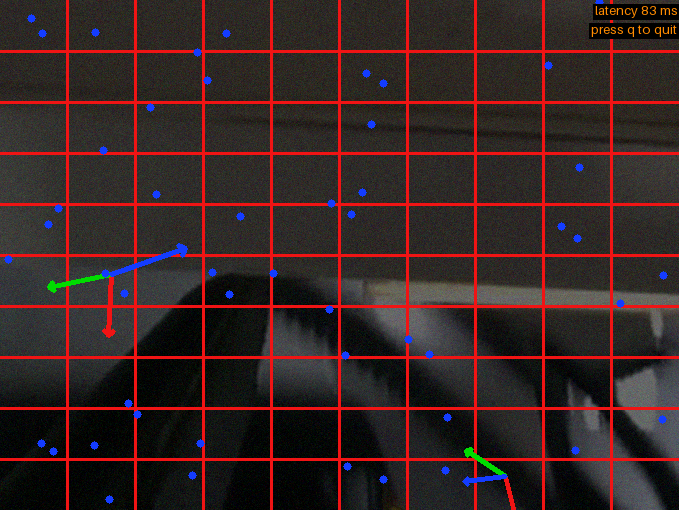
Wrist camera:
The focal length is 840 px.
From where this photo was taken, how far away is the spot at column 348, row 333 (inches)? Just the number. 17
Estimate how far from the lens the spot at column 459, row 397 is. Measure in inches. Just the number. 17
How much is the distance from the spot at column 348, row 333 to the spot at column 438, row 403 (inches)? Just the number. 2
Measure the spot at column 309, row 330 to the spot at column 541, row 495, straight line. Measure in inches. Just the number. 6
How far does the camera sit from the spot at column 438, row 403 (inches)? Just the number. 17
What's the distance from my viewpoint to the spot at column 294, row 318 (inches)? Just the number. 17
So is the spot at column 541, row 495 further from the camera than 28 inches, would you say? No.
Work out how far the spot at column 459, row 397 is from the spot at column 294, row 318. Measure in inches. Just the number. 4
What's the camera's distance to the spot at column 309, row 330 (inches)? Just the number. 17
